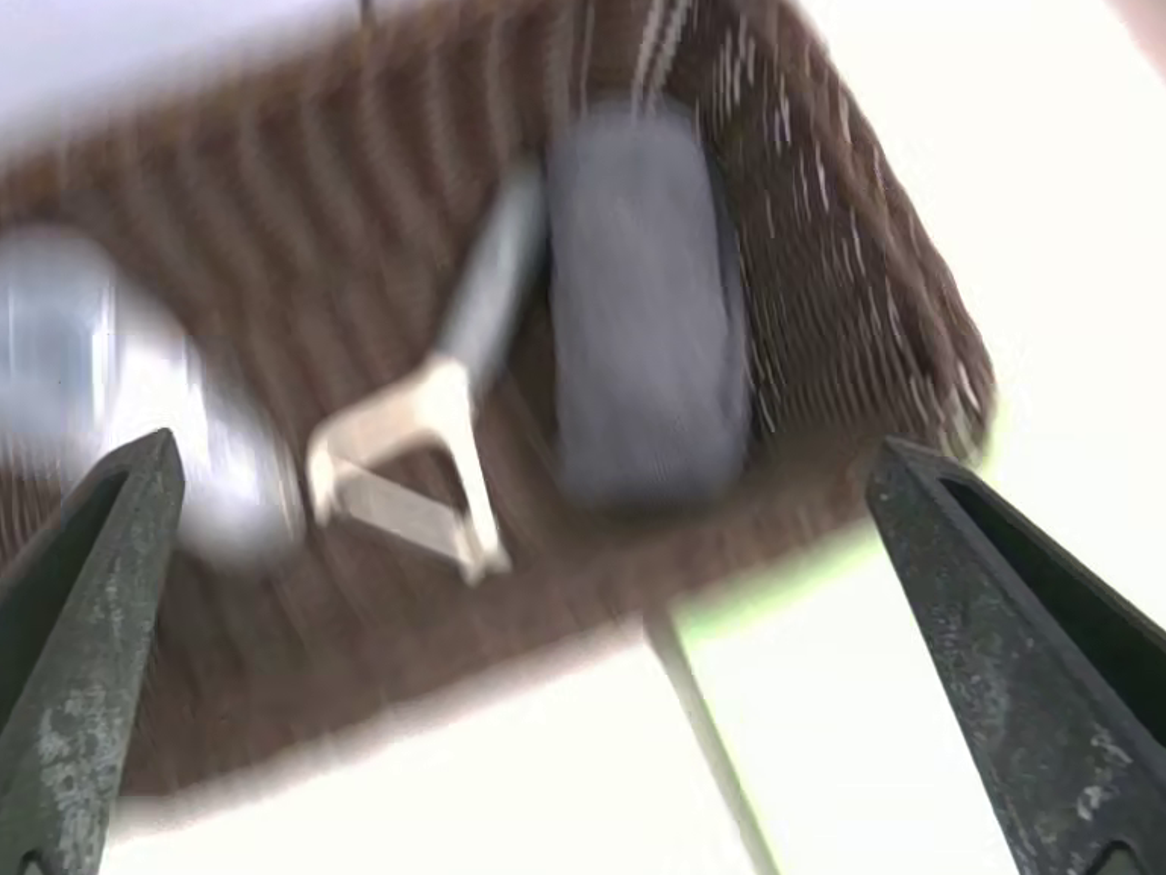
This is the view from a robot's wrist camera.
how long is the thing, the dark grey cloth near (648, 301)
[a] 14.1 centimeters
[b] 26.2 centimeters
[a]
How wide do my fingers need to spread to hold the dark grey cloth near (648, 301)?
[a] 6.5 centimeters
[b] 10.4 centimeters
[a]
distance from camera to the dark grey cloth near (648, 301)?
[a] 71.7 centimeters
[b] 33.5 centimeters
[b]
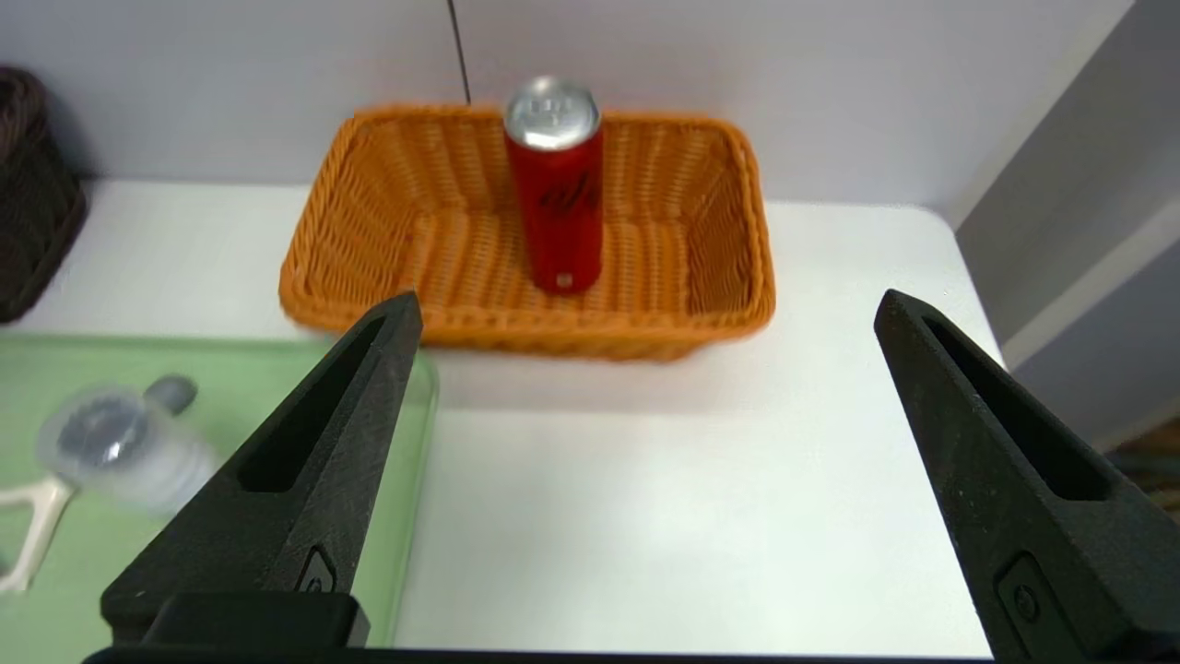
How wide do my fingers need to spread to hold the silver lid near (550, 116)?
[a] 1.0 centimeters
[b] 1.8 centimeters
[c] 5.0 centimeters
[d] 3.0 centimeters
[c]
distance from camera to the orange basket near (411, 215)?
[a] 79.6 centimeters
[b] 48.1 centimeters
[c] 131.7 centimeters
[b]
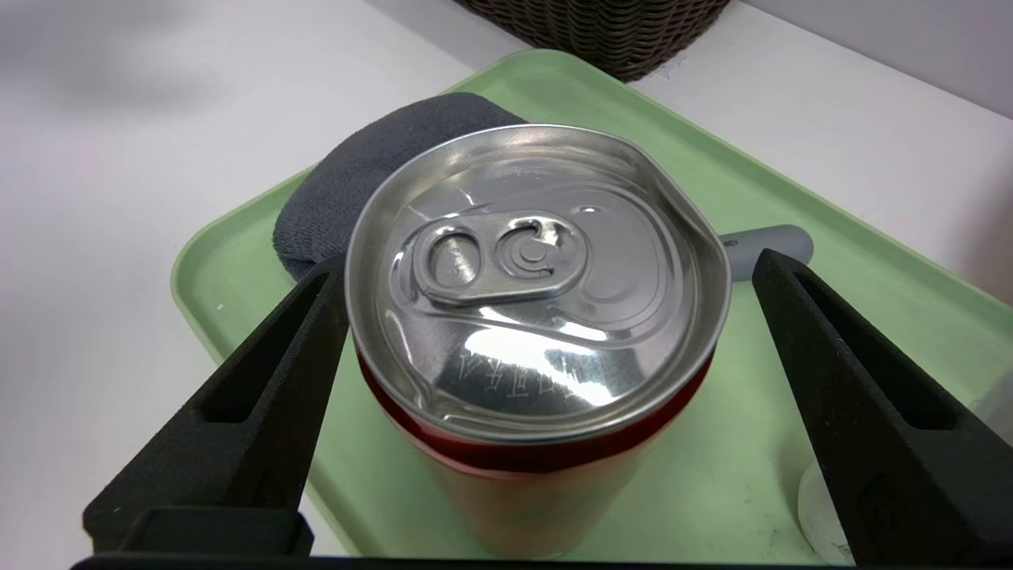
distance from camera to the dark grey cloth near (318, 216)?
[a] 21.8 centimeters
[b] 30.9 centimeters
[a]
